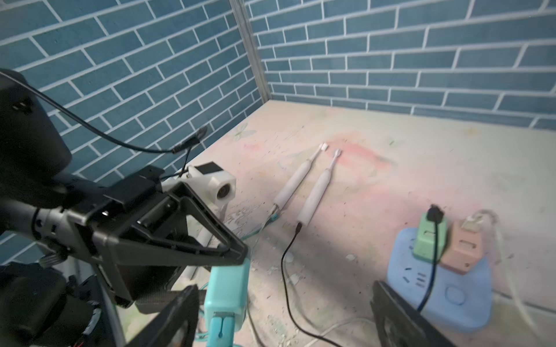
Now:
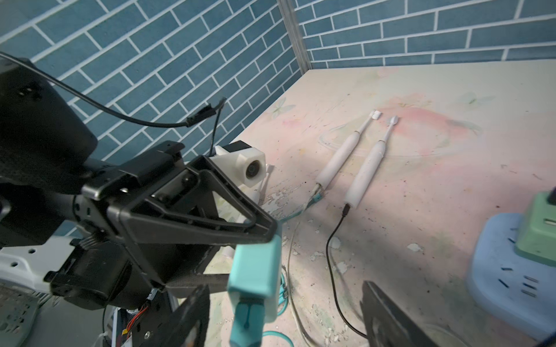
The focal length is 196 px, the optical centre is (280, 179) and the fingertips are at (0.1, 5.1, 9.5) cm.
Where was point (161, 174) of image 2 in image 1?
[144, 200]
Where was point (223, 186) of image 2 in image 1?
[201, 212]
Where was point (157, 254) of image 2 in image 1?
[131, 274]
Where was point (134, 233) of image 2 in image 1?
[117, 256]
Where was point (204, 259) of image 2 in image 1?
[173, 276]
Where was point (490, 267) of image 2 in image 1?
[399, 269]
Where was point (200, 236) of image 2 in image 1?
[181, 259]
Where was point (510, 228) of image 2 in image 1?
[411, 238]
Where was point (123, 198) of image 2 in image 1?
[109, 223]
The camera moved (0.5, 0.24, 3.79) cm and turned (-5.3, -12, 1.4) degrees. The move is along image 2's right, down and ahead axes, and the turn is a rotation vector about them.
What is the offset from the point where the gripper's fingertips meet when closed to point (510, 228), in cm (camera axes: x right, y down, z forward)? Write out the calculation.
Same point in image 1: (411, 238)
Lens distortion: small
Corrected for the turn = (411, 238) rotated by (5.3, 12, -1.4) degrees = (478, 224)
Parallax in x = 478 - 510 = -32 px
Pixels from centre = 478 - 280 = 198 px
Depth = (focal length * move right - pixels from centre * move ahead) / parallax = (196 * 0.5 - 198 * 3.79) / (-32) = (98 - 750.42) / (-32) = -652.42 / (-32) = 20.4 cm
Right of the camera ≈ 24.2 cm
Down from the camera ≈ 4.7 cm
From the fingertips = (right, down, depth) - fingertips = (24.2, 4.7, 20.4) - (0.1, 5.1, 9.5) = (24.1, -0.4, 10.9) cm
Would closing now pinch that exact spot? no
